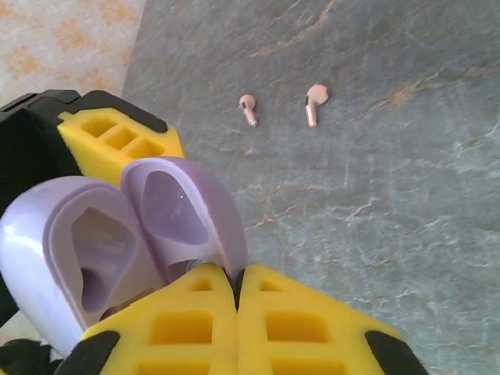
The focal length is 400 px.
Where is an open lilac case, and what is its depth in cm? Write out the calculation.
Pixel: (104, 246)
Edge pixels: (9, 289), (225, 190)
Size in the image = sqrt((225 - 9)^2 + (289 - 190)^2) = 238 px
Physical size ≈ 5.0 cm
Depth = focal length * physical size / size in the image = 400 * 5.0 / 238 = 8.4 cm
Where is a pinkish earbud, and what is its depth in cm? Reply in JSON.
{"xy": [246, 108], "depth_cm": 37.9}
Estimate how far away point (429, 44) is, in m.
0.256
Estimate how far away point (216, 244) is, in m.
0.082
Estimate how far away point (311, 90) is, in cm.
31.5
